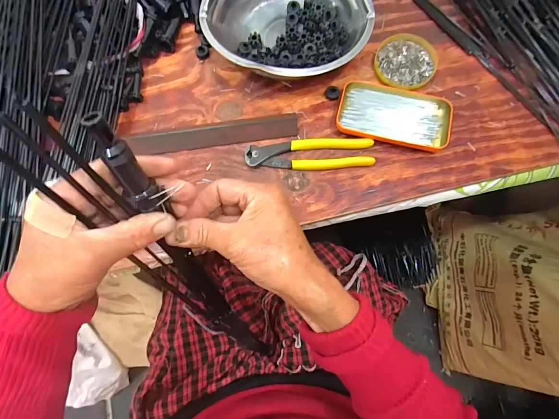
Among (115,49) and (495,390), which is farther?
(495,390)

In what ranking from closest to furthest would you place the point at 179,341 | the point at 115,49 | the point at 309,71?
1. the point at 309,71
2. the point at 115,49
3. the point at 179,341

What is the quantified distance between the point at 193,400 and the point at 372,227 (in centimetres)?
72.3

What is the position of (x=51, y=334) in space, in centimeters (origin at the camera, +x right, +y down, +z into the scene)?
(-16.4, 9.0, 23.4)

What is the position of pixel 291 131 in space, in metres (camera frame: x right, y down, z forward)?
(0.016, -0.105, 0.440)

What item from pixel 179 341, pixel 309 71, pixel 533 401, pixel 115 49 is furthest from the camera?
pixel 533 401

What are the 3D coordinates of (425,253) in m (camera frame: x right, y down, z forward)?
(0.468, 0.141, 1.041)

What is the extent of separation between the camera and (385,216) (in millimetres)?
1012

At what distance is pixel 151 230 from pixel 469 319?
1.005 metres

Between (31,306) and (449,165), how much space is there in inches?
18.14

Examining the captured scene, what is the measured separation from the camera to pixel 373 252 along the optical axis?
3.371 ft

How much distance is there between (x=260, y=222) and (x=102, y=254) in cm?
11.1

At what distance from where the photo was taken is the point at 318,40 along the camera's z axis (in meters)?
0.463

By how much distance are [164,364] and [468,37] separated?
66.9 centimetres

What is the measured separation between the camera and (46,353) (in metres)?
0.240

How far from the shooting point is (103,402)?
3.501 ft

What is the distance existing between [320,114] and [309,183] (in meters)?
0.103

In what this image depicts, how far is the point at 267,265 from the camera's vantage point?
9.56 inches

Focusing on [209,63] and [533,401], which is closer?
[209,63]

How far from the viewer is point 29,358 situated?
0.231 metres

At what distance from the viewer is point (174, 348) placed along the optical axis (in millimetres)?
512

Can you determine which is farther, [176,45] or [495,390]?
[495,390]

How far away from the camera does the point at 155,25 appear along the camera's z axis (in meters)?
0.471
